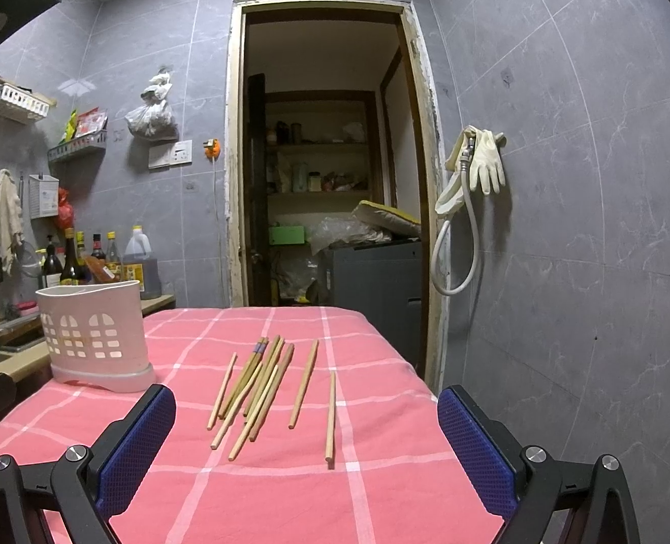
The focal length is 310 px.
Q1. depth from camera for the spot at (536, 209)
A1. about 69.1cm

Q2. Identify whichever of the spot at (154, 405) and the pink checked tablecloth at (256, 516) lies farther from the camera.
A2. the pink checked tablecloth at (256, 516)

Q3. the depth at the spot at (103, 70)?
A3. about 86.7cm

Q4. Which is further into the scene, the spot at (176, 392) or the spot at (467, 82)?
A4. the spot at (467, 82)

